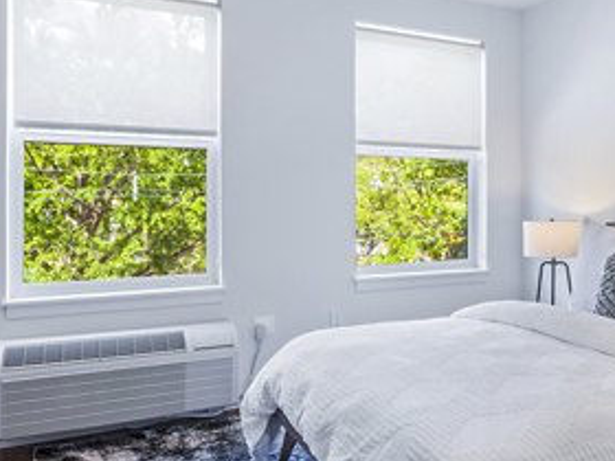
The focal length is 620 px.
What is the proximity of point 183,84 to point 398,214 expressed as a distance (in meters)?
1.58

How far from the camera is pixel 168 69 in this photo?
3.60 metres

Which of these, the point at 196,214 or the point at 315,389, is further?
the point at 196,214

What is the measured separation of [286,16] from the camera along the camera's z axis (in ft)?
12.4

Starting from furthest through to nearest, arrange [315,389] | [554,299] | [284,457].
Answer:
[554,299] > [284,457] > [315,389]

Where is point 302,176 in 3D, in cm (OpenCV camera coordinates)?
(-1, -33, 384)

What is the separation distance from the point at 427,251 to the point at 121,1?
2.40 metres

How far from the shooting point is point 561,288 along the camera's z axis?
4087 millimetres

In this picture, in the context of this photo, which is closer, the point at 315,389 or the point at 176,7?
the point at 315,389

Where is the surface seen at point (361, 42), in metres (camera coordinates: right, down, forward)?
(0.37, -1.22, 4.03)

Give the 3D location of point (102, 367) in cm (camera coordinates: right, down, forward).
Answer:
(-96, 66, 324)

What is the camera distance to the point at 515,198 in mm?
4400

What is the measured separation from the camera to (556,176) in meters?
4.06

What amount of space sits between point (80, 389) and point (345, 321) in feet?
5.01

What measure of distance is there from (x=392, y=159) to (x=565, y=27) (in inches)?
58.1

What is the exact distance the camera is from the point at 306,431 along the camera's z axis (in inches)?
84.2

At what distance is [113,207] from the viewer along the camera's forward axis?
358 cm

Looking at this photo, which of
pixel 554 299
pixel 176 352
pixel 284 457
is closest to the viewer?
pixel 284 457

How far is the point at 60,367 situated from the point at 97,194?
3.03ft

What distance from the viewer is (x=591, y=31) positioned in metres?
3.75

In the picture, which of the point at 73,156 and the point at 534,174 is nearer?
the point at 73,156

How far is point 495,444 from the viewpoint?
149 centimetres

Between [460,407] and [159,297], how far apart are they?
2220 millimetres
